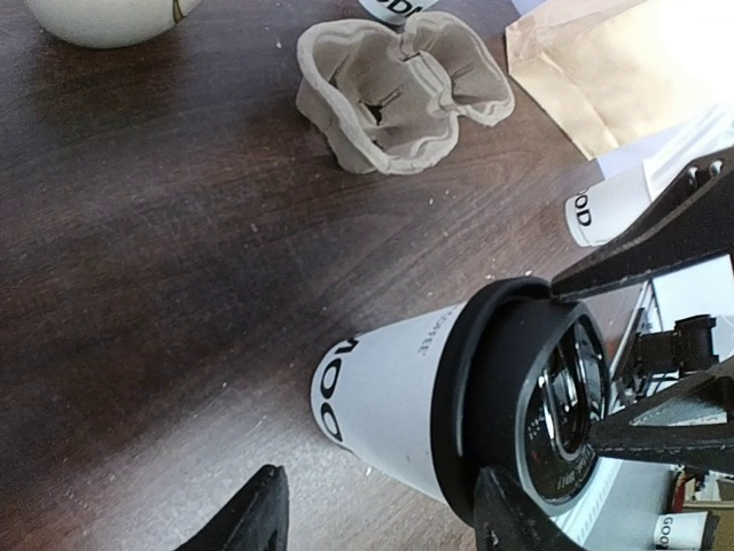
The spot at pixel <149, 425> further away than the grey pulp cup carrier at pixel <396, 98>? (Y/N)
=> N
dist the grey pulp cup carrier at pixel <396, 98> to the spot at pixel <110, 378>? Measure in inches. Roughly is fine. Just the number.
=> 9
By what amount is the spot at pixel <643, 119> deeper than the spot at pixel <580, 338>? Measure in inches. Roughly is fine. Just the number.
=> 12
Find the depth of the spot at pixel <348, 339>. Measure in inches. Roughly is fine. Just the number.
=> 8
